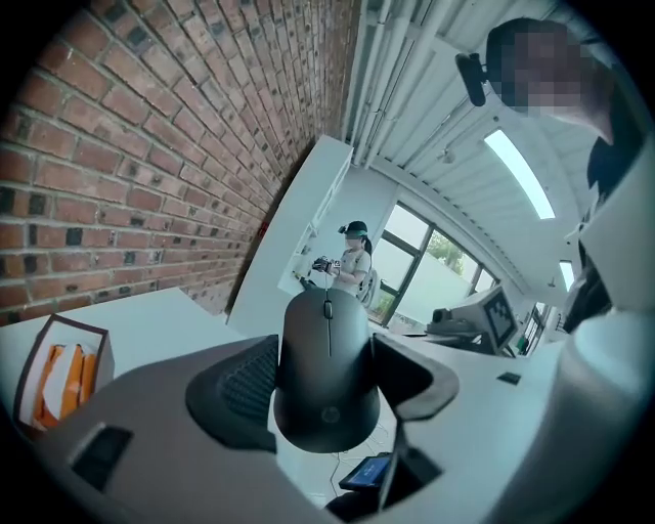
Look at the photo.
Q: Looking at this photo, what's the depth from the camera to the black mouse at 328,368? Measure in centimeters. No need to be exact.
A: 9
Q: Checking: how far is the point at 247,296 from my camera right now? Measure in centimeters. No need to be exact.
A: 104
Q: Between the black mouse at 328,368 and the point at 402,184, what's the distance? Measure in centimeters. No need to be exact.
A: 288
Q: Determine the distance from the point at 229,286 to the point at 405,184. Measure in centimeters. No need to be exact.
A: 277
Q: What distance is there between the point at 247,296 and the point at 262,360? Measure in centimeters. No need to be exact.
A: 112
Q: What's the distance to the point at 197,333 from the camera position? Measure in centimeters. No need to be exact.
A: 35
